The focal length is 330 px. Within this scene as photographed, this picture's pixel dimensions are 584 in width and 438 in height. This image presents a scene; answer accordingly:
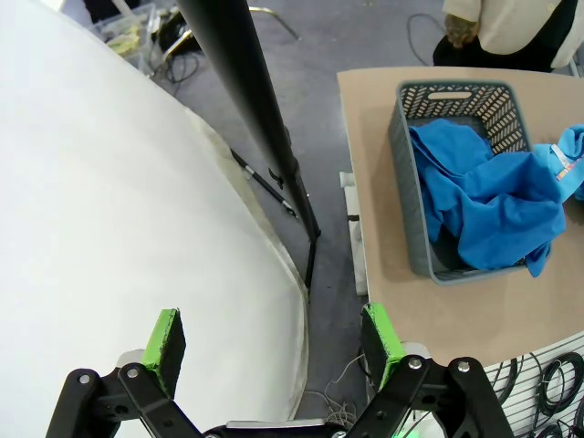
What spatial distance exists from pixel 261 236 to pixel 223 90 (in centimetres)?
80.9

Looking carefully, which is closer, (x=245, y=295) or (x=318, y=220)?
(x=245, y=295)

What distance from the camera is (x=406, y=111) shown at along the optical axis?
0.538 meters

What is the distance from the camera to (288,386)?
3.538ft

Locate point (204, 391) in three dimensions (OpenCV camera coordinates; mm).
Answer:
(-123, 244, 421)

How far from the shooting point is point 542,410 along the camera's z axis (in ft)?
1.880

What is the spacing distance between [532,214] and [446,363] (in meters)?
0.299

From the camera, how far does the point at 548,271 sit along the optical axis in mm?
510

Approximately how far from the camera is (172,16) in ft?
5.387

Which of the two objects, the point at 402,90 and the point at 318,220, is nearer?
the point at 402,90

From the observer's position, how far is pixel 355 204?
1436 mm

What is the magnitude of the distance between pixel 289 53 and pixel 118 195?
4.674ft

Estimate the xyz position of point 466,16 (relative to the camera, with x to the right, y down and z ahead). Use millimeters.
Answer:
(430, -498, 619)

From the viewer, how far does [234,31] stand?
0.118 meters

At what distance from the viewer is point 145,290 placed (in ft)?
1.240

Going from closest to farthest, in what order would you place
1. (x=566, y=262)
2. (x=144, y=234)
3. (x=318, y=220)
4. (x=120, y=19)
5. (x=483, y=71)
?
(x=144, y=234), (x=566, y=262), (x=483, y=71), (x=318, y=220), (x=120, y=19)

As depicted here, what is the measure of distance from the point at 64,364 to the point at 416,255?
478 mm

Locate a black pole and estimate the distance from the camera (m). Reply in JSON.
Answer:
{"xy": [255, 101], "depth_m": 0.174}
